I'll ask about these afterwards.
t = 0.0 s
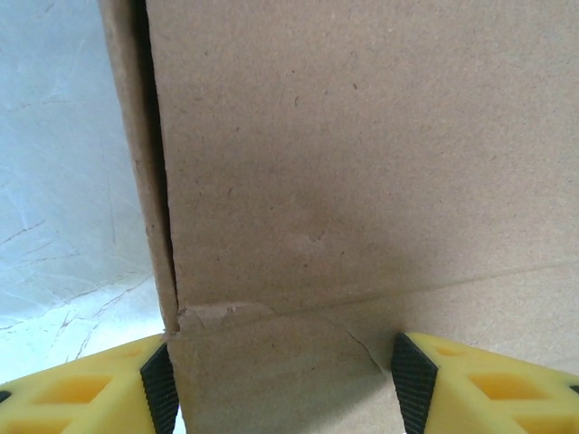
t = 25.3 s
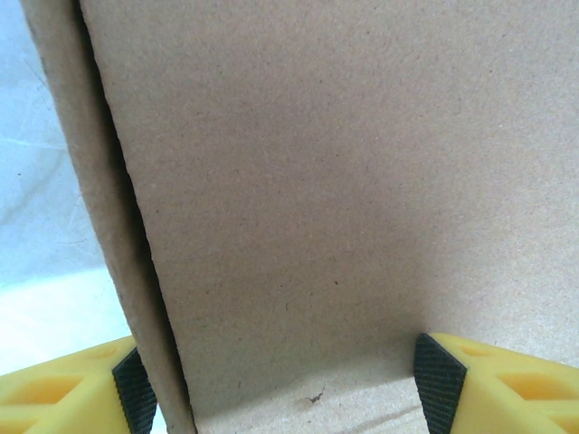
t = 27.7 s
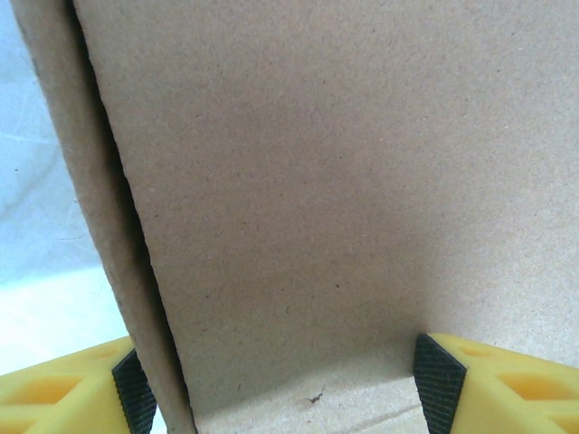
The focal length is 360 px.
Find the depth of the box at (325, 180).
7.4 cm
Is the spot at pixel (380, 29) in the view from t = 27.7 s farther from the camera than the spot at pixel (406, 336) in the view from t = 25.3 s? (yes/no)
no
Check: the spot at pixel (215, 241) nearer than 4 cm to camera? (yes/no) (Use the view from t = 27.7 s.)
no
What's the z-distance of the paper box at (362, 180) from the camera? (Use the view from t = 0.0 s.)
8.0 cm
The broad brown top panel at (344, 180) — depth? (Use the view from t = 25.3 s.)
7.2 cm
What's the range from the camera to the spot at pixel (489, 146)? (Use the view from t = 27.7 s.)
8.2 cm
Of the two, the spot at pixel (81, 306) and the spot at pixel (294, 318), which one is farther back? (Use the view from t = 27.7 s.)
the spot at pixel (81, 306)
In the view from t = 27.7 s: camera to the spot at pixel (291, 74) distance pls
6.6 cm
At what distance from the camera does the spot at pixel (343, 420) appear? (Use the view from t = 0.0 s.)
9.9 cm
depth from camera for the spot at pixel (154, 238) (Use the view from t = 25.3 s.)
6.6 cm
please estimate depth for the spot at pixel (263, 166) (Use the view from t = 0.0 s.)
7.4 cm
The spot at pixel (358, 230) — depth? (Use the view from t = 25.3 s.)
7.6 cm
